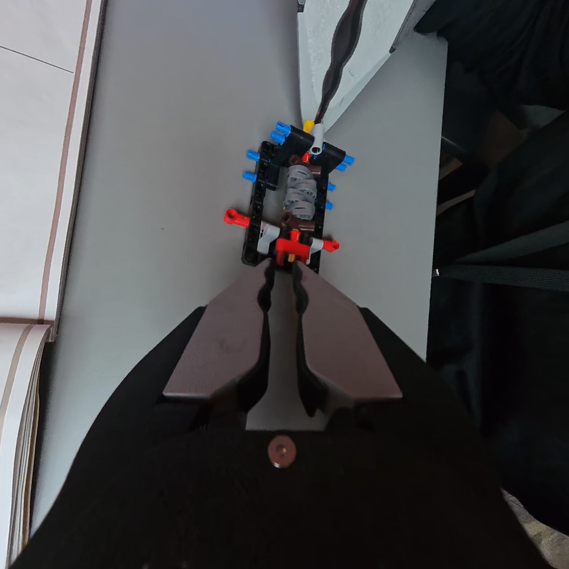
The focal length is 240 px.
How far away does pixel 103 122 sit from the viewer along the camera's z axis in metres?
0.135

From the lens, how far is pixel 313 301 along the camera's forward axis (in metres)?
0.099

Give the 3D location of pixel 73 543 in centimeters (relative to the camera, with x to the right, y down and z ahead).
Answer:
(-3.4, 4.2, 3.9)

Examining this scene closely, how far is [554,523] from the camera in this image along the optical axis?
0.202 meters

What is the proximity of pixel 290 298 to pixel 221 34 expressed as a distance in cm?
19.1

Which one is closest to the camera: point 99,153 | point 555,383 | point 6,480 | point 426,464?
point 426,464

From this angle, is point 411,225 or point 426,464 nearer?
point 426,464

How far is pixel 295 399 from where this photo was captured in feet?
0.565

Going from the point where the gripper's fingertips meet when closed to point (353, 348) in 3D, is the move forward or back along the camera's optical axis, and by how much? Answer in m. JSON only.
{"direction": "back", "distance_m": 0.075}

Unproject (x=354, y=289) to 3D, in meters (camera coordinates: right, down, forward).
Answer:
(0.059, 0.004, 0.200)

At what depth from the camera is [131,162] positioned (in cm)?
13.9

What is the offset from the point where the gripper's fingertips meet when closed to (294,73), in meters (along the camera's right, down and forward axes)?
(0.008, -0.152, 0.036)

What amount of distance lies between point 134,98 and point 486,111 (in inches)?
16.73

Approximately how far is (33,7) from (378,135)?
238 mm

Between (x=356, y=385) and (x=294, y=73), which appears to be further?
(x=294, y=73)

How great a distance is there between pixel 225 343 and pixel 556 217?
286 millimetres

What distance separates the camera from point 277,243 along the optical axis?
0.148 metres

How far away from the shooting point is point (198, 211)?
15.3 centimetres

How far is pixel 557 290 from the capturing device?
0.588ft

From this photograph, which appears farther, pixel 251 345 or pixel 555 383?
pixel 555 383

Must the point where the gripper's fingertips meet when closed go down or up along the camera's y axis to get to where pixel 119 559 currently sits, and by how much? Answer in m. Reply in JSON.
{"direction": "down", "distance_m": 0.058}

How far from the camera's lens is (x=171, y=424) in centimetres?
5.8

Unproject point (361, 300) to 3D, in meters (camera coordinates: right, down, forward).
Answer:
(0.065, 0.014, 0.203)

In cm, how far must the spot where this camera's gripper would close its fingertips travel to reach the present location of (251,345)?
8.2

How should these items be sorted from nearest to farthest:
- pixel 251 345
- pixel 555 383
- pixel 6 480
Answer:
pixel 251 345 < pixel 6 480 < pixel 555 383

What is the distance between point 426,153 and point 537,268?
148 millimetres

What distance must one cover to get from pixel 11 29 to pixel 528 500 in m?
0.491
